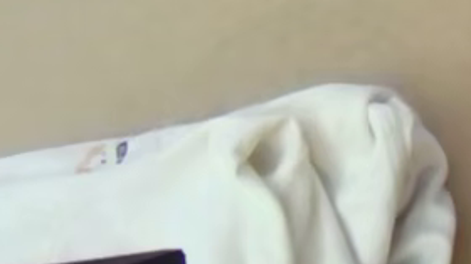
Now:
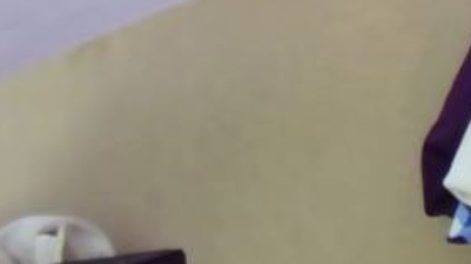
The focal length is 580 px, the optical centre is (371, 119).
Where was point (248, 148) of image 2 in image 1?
[340, 53]
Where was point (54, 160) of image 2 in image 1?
[96, 53]
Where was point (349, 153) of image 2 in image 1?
[462, 69]
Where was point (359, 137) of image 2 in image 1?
out of view
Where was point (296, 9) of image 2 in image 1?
out of view
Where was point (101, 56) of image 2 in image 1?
out of view
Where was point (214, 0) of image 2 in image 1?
out of view
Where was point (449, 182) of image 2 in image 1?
out of view
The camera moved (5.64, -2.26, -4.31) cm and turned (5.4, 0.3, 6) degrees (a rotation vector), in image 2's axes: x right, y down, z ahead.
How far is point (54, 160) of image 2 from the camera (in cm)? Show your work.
Same point in image 1: (96, 53)
Lens distortion: too large to triangulate
Estimated depth: about 38.9 cm
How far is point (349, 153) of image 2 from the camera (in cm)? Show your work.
Same point in image 1: (462, 69)
Lens distortion: small
Corrected for the turn = (462, 69) rotated by (-5.4, -0.3, -6) degrees = (456, 115)
Disparity in x = 456 - 349 = 107 px
Pixels from centre = 456 - 371 = 85 px
Depth = (focal length * move right - pixels from centre * move ahead) / disparity = (580 * 5.64 - 85 * (-4.31)) / 107 = (3271.2 - (-366.35)) / 107 = 3637.55 / 107 = 34.0 cm
